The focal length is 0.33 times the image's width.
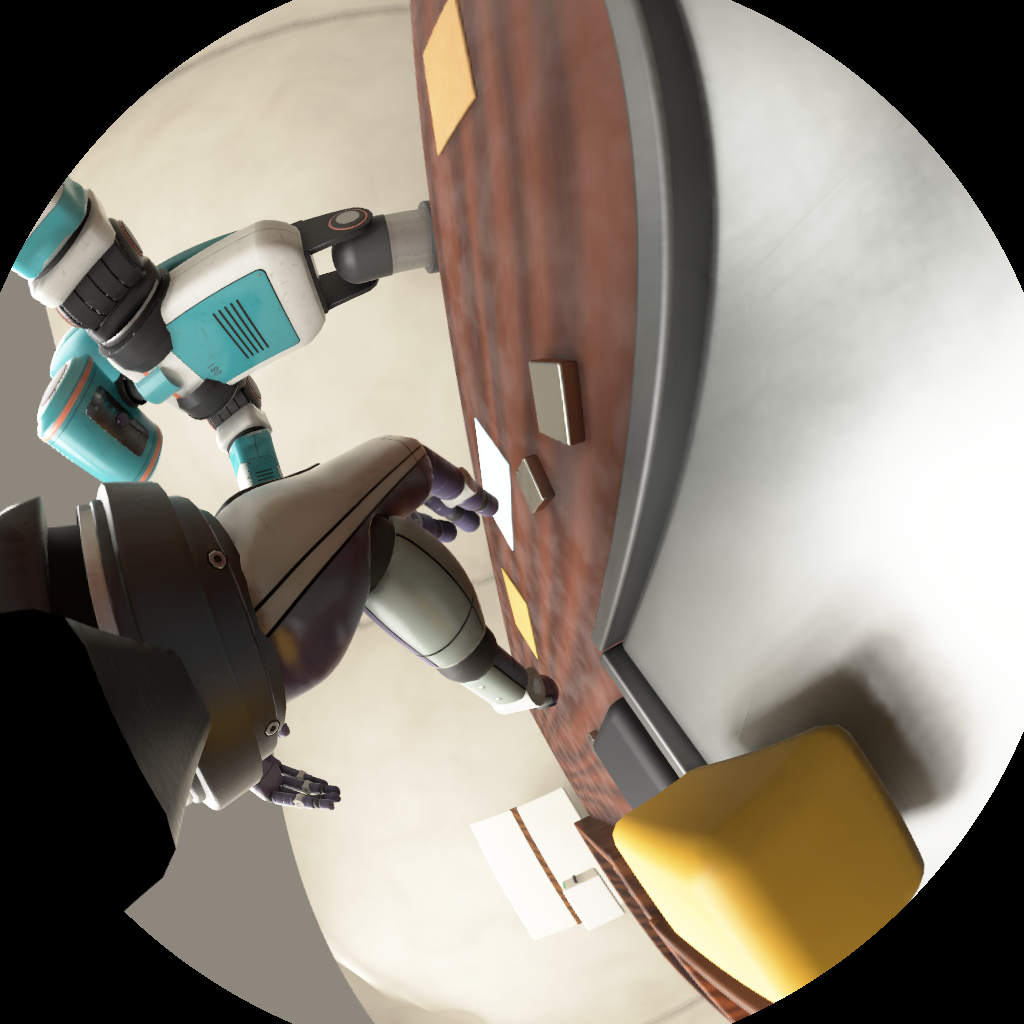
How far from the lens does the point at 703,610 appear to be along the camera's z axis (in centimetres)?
8.5

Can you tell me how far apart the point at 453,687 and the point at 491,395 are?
6.258 feet

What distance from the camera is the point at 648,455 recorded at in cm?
7.6

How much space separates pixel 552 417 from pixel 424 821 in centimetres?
196.5

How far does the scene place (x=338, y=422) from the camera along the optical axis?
51.31 inches

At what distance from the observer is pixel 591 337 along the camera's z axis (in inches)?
4.51

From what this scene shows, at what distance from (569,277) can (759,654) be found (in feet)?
0.470

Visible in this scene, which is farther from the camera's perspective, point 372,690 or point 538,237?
point 372,690

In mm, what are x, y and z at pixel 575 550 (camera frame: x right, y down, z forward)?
(39, 24, 203)

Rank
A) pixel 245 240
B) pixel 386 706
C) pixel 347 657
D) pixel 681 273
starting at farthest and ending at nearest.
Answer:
1. pixel 347 657
2. pixel 386 706
3. pixel 245 240
4. pixel 681 273

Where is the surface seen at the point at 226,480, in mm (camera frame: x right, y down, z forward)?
(-1338, -148, 1170)

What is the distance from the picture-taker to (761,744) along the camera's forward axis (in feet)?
0.216

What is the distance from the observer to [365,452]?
0.313ft

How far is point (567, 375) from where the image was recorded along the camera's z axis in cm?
13.0

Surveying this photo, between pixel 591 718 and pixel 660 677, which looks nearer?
pixel 660 677

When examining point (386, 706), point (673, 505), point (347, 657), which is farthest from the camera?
point (347, 657)

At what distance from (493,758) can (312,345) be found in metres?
2.110

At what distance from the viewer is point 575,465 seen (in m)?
0.166

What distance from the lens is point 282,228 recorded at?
0.740 feet

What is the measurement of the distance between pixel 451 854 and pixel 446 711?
2.775 ft

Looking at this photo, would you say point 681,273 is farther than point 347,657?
No

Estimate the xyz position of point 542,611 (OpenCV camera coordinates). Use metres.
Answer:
(0.031, 0.102, 0.332)

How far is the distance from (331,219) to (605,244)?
436 mm
